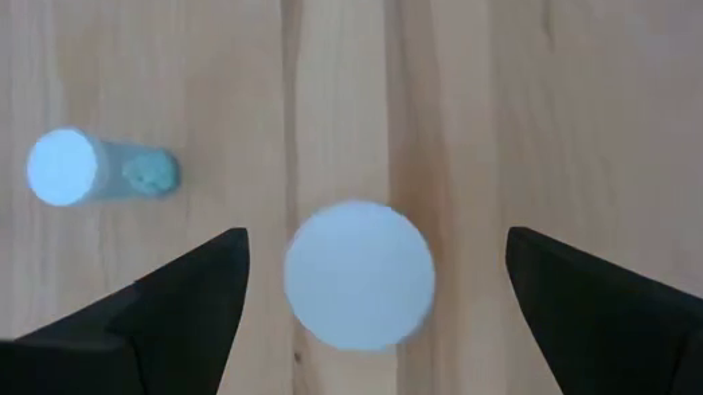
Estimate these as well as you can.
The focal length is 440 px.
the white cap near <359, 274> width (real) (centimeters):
4.5
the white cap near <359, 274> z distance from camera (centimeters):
13.2
